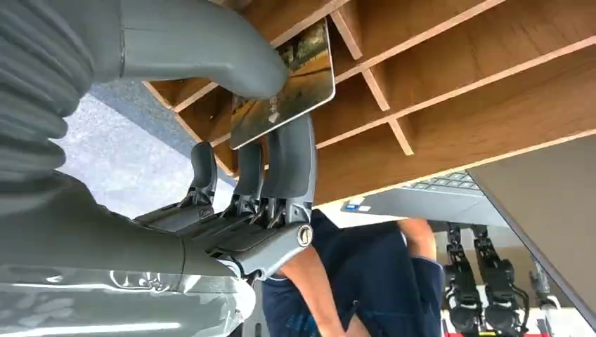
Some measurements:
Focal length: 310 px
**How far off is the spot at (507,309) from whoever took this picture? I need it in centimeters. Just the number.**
161.4

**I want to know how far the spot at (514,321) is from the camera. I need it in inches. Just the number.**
61.9

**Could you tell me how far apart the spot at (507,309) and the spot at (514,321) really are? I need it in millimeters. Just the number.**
61

